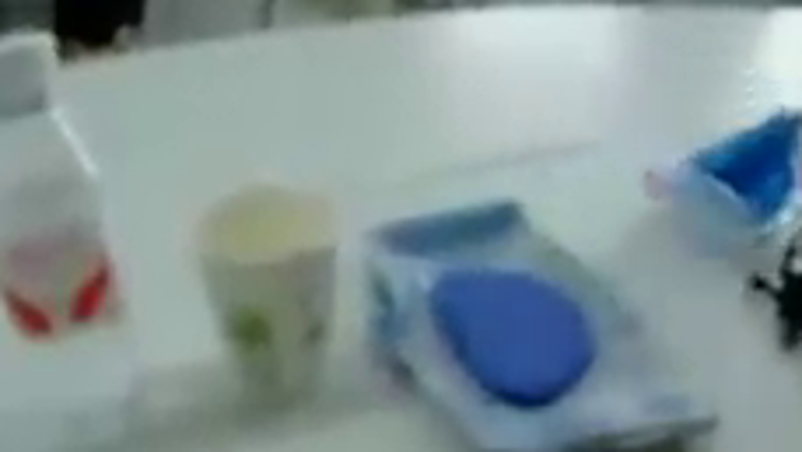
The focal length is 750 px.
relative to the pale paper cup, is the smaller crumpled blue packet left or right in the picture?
Right.
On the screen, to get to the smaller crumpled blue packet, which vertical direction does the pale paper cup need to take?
Up.
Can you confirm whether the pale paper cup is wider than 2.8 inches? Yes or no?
No.
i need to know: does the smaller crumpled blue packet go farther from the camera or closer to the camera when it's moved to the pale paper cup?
Closer.
